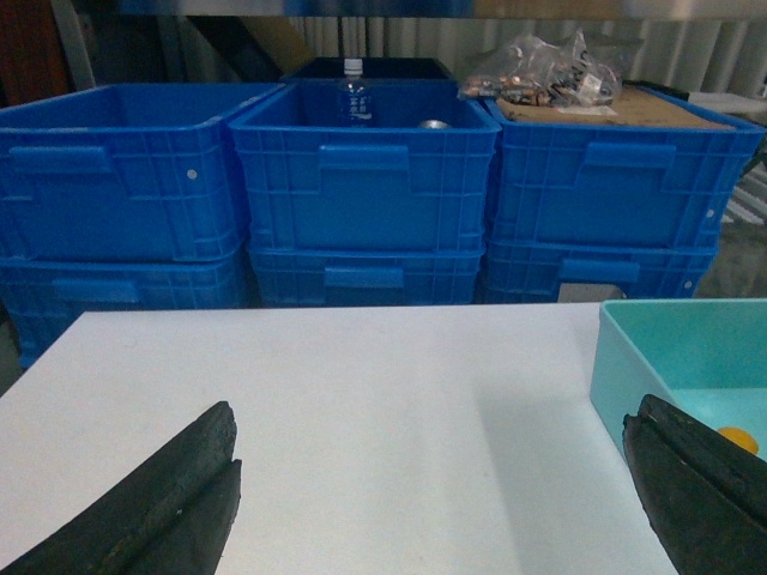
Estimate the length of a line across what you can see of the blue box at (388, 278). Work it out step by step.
True size ~ 29.0 cm
Opposite edges: (257, 277), (473, 280)
Size in the image = sqrt((473 - 257)**2 + (280 - 277)**2) = 216 px
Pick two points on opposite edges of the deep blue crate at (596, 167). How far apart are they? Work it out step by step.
True size ~ 30.2 cm
Opposite edges: (500, 164), (740, 172)
Size in the image = sqrt((740 - 500)**2 + (172 - 164)**2) = 240 px
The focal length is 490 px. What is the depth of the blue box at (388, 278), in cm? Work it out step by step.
Depth = focal length * true size / size in the image = 490 * 29.0 / 216 = 65.8 cm
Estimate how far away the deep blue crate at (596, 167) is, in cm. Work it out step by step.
Depth = focal length * true size / size in the image = 490 * 30.2 / 240 = 61.7 cm
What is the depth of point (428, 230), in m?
0.615
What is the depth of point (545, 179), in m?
0.618
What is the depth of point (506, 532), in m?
0.344
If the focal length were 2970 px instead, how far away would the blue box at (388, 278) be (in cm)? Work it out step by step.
Depth = focal length * true size / size in the image = 2970 * 29.0 / 216 = 398.8 cm
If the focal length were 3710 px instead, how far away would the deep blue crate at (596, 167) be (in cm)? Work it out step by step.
Depth = focal length * true size / size in the image = 3710 * 30.2 / 240 = 466.8 cm
